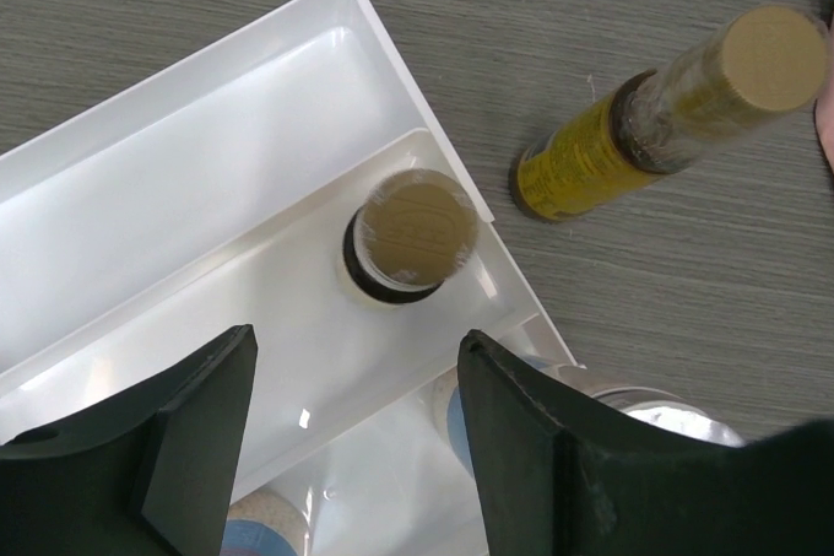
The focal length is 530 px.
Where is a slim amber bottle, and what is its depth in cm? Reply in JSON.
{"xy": [746, 77], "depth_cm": 13.3}
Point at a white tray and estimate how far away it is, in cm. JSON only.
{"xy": [140, 235], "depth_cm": 27.2}
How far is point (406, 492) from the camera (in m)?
0.270
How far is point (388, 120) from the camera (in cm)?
27.8
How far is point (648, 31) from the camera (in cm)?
29.1
